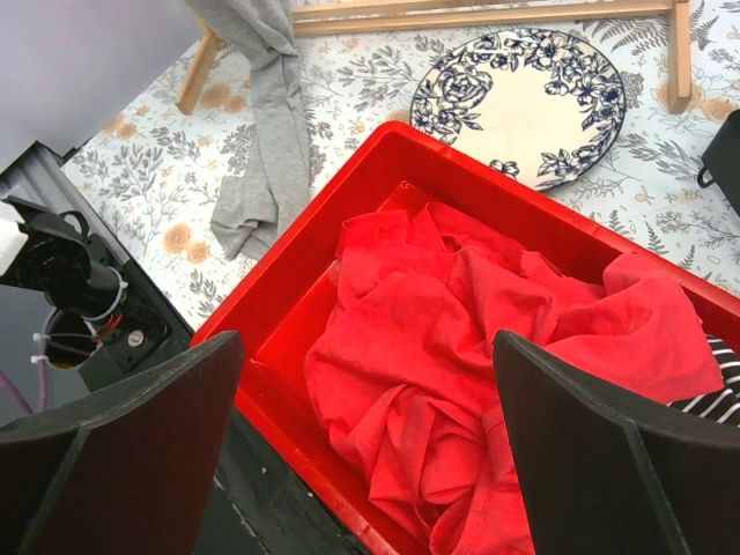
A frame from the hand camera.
Is the striped cloth seen at column 720, row 407 closer to the image's right edge than to its left edge? Answer: yes
A vertical line starts at the photo's centre and slides sideways. To cross the striped cloth seen at column 720, row 407 before reaching a side edge, which way should it slide, left or right? Answer: right
